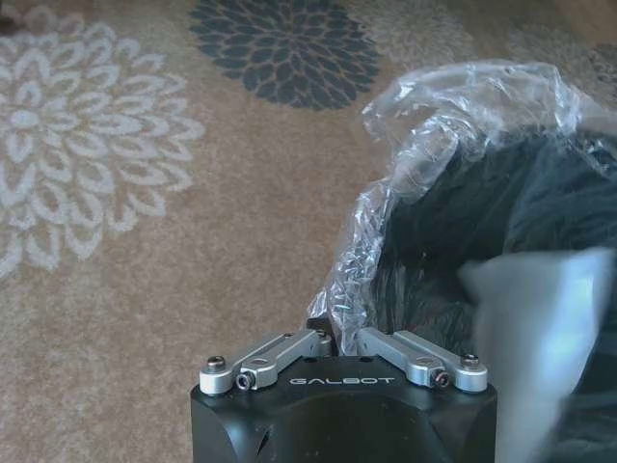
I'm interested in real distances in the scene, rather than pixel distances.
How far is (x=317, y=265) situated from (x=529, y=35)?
99.3 cm

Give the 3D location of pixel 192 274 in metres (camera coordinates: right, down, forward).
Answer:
(-0.149, 0.048, 0.477)

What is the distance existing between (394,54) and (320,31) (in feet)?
0.552

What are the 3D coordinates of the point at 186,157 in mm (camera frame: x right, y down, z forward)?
(-179, -114, 549)

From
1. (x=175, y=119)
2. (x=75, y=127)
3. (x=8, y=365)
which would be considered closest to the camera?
(x=8, y=365)

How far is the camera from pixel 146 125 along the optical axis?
55.2cm

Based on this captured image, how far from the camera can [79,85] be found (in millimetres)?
548

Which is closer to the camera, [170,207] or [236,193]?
[170,207]

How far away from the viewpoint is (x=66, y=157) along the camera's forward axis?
0.494 meters

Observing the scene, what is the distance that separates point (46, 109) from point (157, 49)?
203mm

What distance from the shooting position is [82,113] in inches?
20.85

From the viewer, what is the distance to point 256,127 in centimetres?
61.2

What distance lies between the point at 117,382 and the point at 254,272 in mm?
198

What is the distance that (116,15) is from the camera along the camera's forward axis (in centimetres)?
62.8

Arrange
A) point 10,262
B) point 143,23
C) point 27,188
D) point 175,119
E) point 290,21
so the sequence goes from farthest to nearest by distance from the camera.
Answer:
point 290,21
point 143,23
point 175,119
point 27,188
point 10,262

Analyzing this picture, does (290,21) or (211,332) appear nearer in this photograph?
(211,332)

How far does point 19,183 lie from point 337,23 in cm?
66.2

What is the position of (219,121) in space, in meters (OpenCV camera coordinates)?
(-0.143, -0.182, 0.596)

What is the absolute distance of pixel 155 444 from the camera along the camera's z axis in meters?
0.387

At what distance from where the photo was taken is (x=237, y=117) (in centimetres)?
61.0

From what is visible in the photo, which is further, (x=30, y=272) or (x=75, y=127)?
(x=75, y=127)

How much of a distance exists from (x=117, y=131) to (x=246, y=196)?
7.97 inches

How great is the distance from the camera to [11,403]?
0.367 meters
